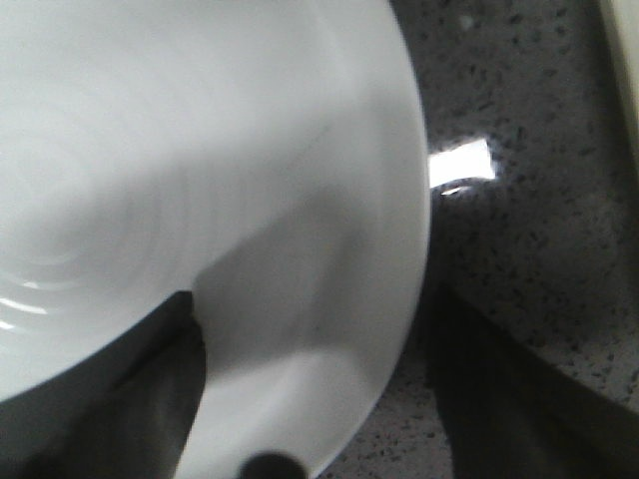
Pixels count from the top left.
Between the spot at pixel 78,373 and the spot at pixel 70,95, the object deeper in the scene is the spot at pixel 70,95.
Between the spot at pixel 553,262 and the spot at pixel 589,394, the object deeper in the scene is the spot at pixel 553,262.
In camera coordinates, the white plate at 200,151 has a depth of 11.3 cm.
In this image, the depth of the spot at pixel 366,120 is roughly 11.0 cm.
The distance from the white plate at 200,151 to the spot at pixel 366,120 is 3.9 cm.
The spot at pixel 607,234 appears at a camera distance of 11.5 cm.
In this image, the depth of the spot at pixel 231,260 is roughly 11.9 cm.
